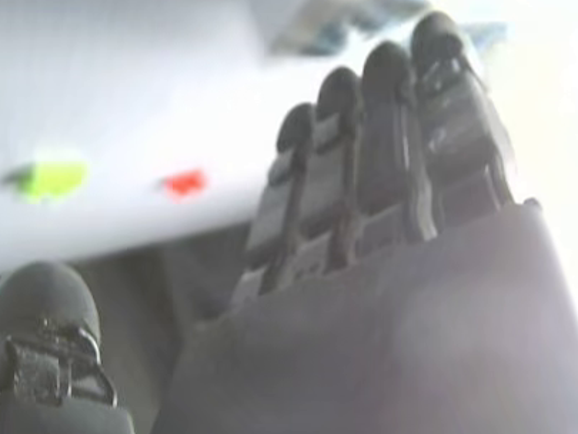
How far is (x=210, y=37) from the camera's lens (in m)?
0.186

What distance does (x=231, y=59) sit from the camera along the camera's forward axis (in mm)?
211

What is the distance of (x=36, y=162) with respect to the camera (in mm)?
257

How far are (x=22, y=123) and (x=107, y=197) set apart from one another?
18.9cm

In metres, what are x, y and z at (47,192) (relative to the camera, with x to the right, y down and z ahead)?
(-0.166, -0.017, 0.318)

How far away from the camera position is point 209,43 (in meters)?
0.189

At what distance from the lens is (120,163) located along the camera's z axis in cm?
31.0

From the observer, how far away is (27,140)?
22.6cm

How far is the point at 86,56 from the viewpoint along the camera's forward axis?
16.9cm

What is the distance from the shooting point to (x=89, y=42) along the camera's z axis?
161 mm

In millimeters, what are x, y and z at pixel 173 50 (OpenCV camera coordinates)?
(-47, -68, 186)

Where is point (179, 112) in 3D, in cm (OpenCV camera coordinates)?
(-6.1, -5.8, 25.4)

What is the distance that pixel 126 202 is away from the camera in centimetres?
43.2

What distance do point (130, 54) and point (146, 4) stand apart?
1.29 inches
